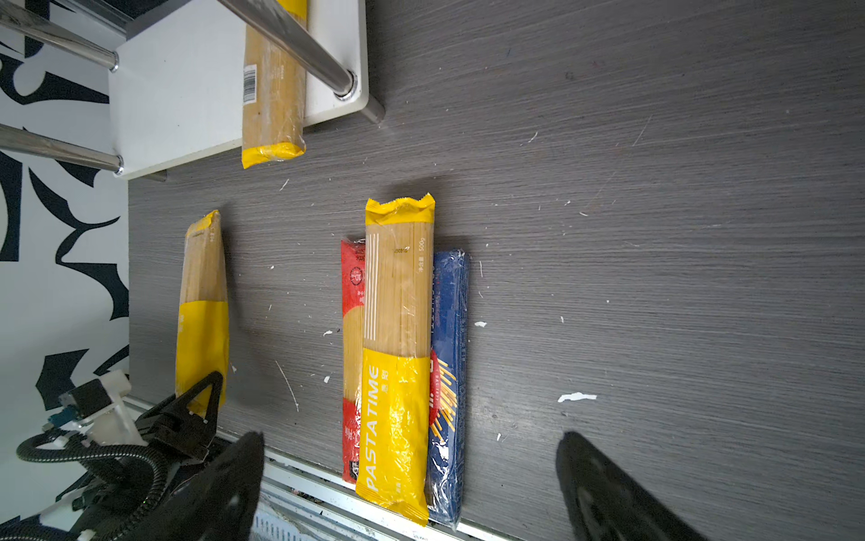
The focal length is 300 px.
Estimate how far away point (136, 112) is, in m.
0.50
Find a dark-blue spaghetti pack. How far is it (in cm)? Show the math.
Position in the image: (446, 459)
Opposite edges: (430, 388), (465, 389)
Size in the image = √((465 − 430)² + (389 − 388)²) = 35 px
Physical size ≈ 3.7 cm
Depth = focal length × physical size / size in the image = 300 × 3.7 / 35 = 31.7 cm
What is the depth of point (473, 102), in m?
0.34
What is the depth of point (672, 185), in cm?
27.1
